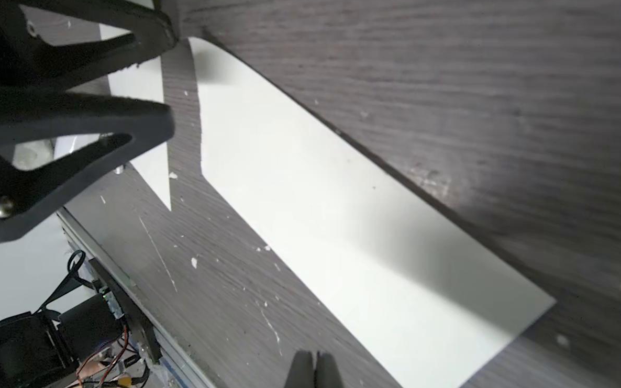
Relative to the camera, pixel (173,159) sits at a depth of 8 in.
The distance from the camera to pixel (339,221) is 5 in.
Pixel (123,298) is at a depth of 18 in.
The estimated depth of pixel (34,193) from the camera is 5 in.
